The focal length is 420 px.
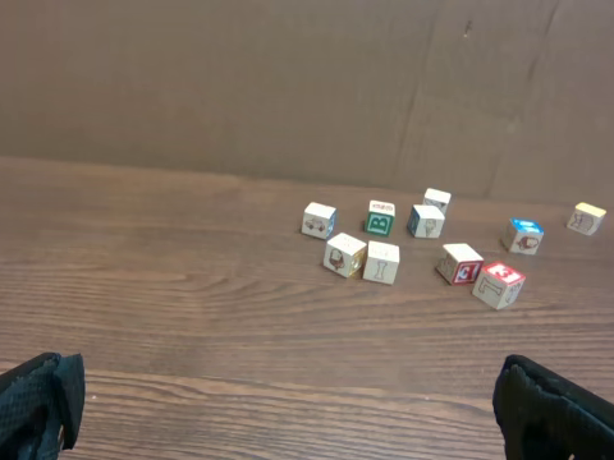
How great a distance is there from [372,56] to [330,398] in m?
0.424

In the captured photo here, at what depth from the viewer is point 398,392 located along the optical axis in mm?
306

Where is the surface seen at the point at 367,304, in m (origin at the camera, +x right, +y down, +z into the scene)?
(0.055, 0.069, 0.389)

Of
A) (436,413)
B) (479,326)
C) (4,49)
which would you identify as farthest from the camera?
(4,49)

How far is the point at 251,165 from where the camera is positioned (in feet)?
1.988

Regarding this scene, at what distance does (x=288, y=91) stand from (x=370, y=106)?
0.113 meters

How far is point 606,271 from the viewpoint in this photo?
505 millimetres

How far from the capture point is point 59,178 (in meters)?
0.531

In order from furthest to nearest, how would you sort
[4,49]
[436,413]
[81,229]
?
[4,49]
[81,229]
[436,413]

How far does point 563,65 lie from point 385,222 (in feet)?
1.040

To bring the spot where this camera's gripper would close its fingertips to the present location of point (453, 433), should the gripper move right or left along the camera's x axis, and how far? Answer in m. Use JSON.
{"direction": "right", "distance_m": 0.106}

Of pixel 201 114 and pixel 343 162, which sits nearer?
pixel 201 114

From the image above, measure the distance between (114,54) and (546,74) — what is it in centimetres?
56.2

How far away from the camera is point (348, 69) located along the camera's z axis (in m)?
0.545

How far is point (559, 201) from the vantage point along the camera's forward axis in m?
0.660

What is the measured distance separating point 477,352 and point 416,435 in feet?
0.361

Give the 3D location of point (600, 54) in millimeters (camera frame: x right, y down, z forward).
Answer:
(370, -223, 553)

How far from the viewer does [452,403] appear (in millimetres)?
306

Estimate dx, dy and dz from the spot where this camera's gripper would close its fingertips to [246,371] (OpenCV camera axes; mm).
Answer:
(-36, 70, 207)

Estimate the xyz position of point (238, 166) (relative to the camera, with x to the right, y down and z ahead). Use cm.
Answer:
(-10.1, -9.3, 60.6)

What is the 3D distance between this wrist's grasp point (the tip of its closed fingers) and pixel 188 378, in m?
0.220

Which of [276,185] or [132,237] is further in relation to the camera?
[276,185]

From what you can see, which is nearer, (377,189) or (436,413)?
(436,413)

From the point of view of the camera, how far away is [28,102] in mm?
542

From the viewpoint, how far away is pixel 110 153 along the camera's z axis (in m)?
0.585

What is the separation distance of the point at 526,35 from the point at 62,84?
604 millimetres

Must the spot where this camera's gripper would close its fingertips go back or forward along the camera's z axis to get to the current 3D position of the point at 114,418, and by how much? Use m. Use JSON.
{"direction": "forward", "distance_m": 0.159}
